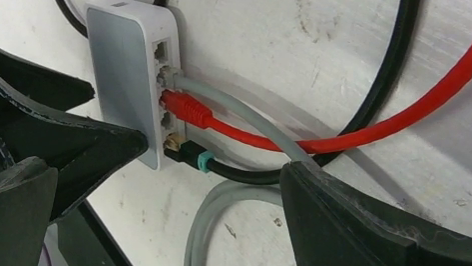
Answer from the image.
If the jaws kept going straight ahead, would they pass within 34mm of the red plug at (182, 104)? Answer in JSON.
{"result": false}

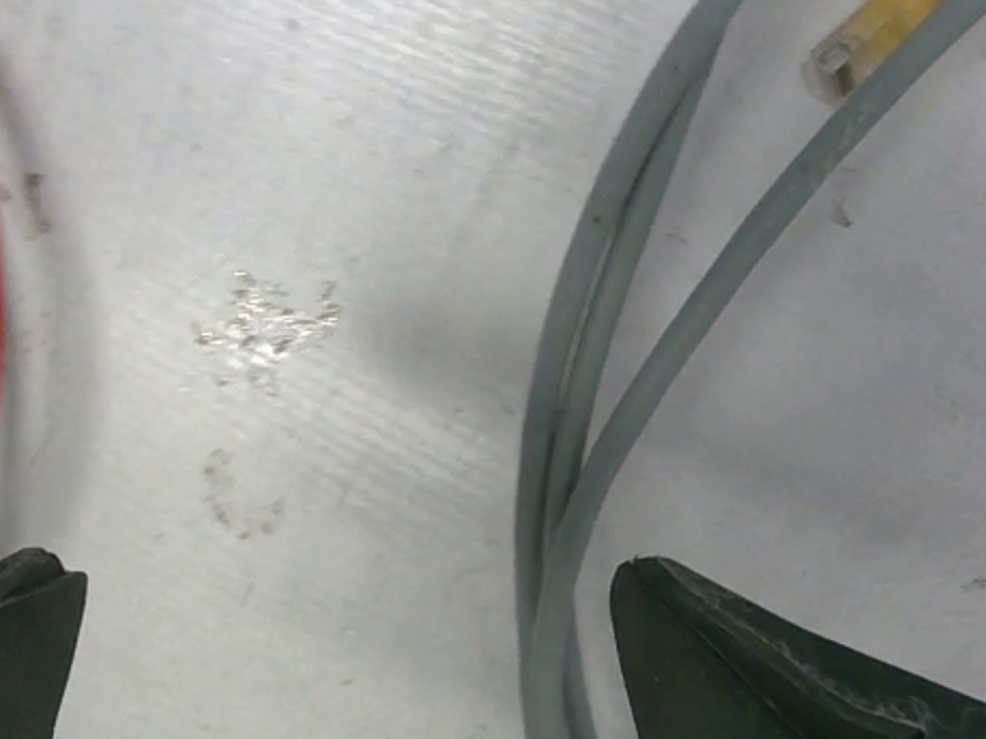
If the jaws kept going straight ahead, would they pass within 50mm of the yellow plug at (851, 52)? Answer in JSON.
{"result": false}

